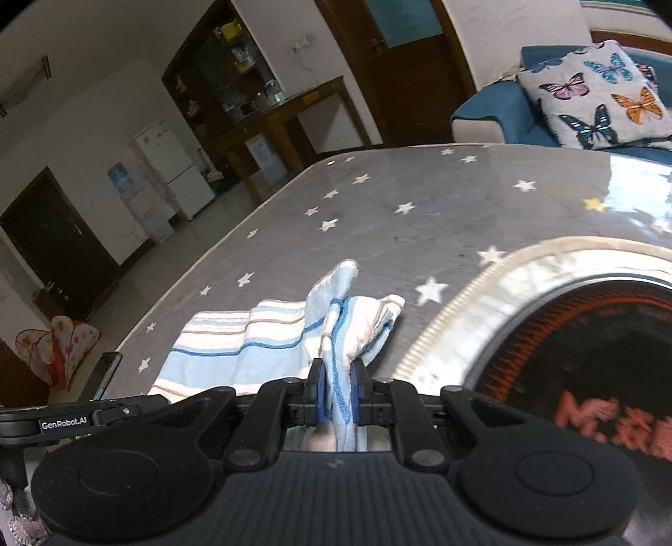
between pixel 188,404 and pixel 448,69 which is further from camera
Pixel 448,69.
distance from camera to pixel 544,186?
26.4 cm.
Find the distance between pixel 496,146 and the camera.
36.6 cm.
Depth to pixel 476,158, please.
36.3 cm.
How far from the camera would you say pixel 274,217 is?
49.3 cm.
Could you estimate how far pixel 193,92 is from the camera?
329.5 cm.
